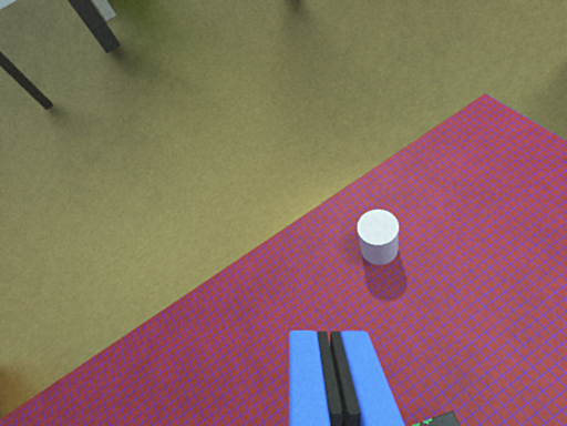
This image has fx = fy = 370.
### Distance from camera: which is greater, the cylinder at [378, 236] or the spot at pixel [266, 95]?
The spot at pixel [266, 95]

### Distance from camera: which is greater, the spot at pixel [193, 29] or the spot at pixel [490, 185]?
The spot at pixel [193, 29]

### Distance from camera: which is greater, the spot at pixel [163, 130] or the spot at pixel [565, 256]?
The spot at pixel [163, 130]

